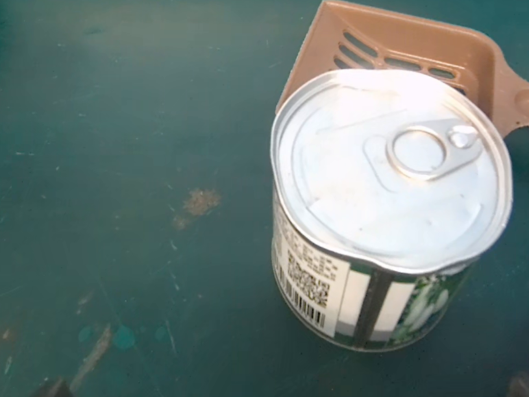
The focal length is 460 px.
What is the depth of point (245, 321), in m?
0.181
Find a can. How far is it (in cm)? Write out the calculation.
Location: (391, 164)
Opposite edges: (273, 209), (510, 209)
Apparent size = 510 - 273 = 237 px
Physical size ~ 7.2 cm
Distance = focal length * physical size / apparent size = 460 * 7.2 / 237 = 14.0 cm
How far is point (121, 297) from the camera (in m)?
0.187
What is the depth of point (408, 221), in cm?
13.9
